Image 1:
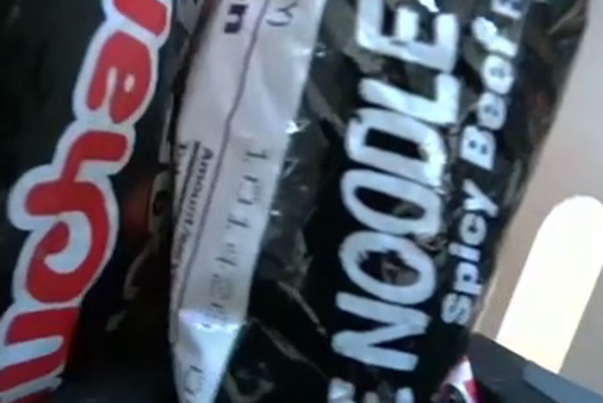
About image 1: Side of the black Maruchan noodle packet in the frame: right.
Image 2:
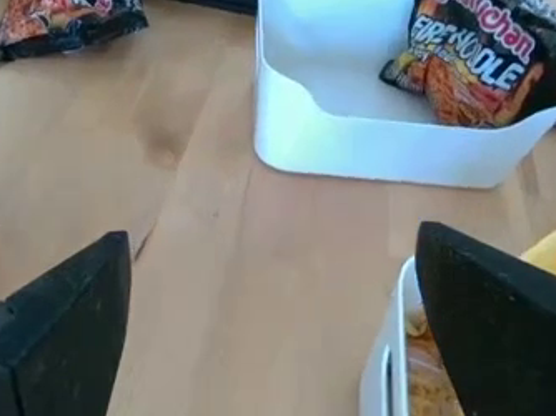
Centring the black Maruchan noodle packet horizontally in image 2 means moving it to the right.
